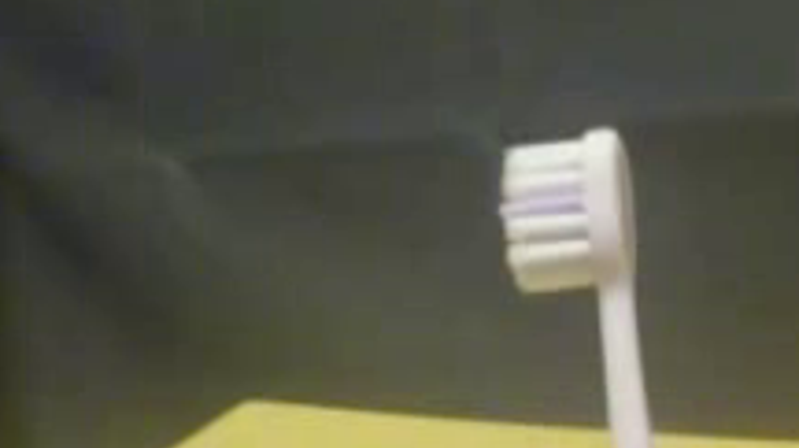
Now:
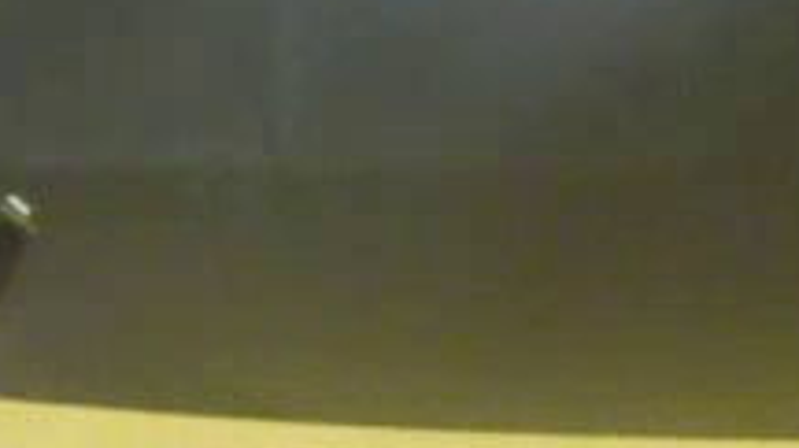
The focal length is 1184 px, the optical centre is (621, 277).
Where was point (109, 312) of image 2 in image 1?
[690, 316]
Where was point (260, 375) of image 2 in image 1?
out of view
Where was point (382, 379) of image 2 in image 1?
out of view
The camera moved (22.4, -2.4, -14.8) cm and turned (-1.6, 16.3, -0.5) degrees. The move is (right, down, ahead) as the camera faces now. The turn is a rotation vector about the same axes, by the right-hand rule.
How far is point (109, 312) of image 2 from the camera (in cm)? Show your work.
In image 1: (690, 316)
Lens distortion: too large to triangulate
Depth: about 81.5 cm
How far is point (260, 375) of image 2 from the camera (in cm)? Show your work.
In image 1: out of view, so can't triangulate
Depth: about 79.8 cm
